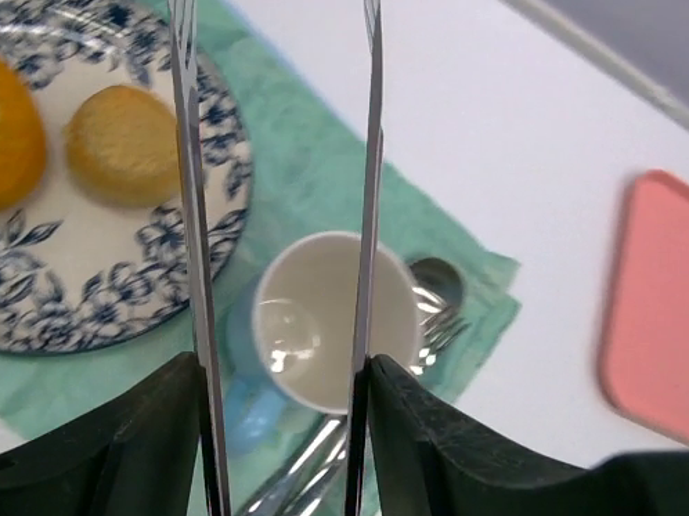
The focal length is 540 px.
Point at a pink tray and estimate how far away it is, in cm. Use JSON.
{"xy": [673, 350], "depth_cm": 44.7}
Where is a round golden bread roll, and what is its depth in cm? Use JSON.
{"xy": [123, 161], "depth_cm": 27.5}
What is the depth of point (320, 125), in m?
0.36
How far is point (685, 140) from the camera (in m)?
0.51
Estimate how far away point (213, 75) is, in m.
0.33
